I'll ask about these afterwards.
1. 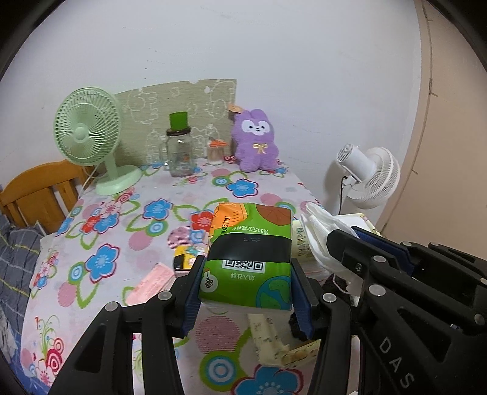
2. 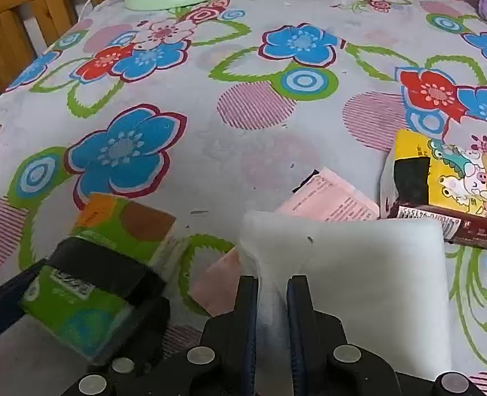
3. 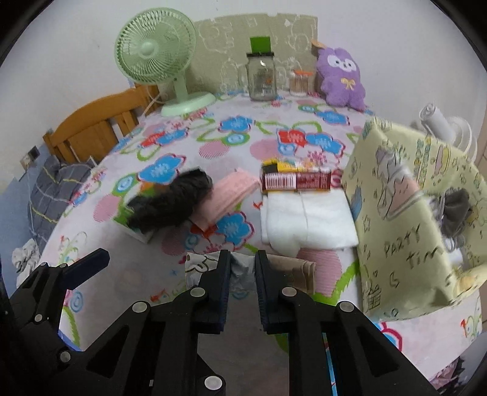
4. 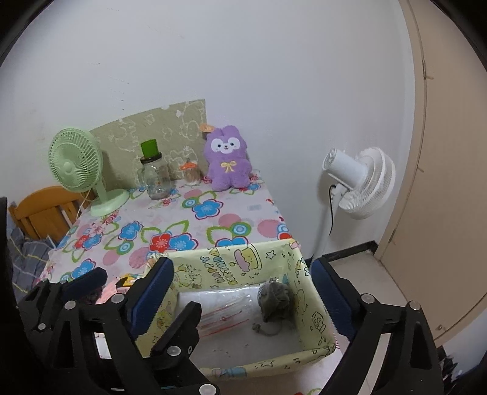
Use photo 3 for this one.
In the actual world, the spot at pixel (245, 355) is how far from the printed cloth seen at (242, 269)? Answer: 0.071 m
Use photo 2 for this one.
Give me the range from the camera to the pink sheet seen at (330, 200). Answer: 0.164 m
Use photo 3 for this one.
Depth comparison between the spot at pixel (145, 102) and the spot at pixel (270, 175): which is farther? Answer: The spot at pixel (145, 102)
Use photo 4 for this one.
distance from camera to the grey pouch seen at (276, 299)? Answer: 0.200 m
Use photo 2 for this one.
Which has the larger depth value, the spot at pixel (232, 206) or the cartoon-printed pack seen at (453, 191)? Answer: The spot at pixel (232, 206)
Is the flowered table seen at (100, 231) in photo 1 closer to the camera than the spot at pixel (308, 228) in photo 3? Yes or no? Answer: No
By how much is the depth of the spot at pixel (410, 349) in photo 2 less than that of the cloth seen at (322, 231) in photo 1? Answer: 0.026 m
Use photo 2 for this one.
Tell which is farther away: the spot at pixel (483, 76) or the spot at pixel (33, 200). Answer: The spot at pixel (483, 76)
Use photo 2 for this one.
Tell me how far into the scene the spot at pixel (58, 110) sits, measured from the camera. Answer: 0.261 m
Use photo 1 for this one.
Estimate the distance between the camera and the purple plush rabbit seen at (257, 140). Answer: 0.529 m
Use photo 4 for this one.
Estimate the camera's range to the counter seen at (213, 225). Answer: 0.430 m
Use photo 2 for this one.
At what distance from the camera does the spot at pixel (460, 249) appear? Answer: 0.146 m
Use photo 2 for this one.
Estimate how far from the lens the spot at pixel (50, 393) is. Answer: 0.123 m
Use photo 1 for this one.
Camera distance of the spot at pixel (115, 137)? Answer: 0.354 m
